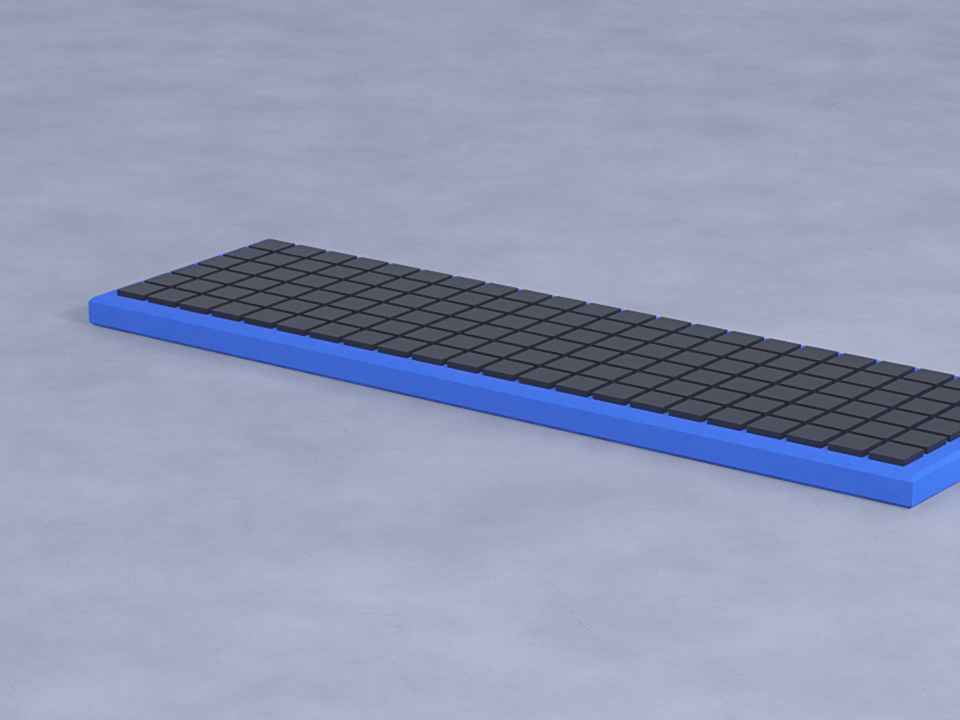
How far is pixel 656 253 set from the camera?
1.729 meters

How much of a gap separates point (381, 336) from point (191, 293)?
113 mm

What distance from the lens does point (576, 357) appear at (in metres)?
1.505

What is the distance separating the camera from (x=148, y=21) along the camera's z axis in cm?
227.5

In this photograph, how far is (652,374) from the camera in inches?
58.39

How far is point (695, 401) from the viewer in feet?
4.739

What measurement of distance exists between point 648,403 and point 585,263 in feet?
0.912

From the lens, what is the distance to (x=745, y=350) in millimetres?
1514

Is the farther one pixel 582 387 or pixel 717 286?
pixel 717 286

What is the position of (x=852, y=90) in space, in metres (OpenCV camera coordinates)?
(0.223, -0.161, 2.079)

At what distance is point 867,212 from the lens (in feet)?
5.923

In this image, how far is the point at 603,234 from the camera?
1.764 metres

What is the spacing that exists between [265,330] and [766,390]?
23.8 centimetres

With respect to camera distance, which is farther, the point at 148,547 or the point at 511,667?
the point at 148,547

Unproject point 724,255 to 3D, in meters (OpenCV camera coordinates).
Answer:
(0.122, -0.052, 1.725)

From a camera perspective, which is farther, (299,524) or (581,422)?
(581,422)

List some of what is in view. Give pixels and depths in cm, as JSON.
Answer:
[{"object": "keyboard", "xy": [564, 366], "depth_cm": 149.1}]

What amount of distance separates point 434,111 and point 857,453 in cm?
69.0
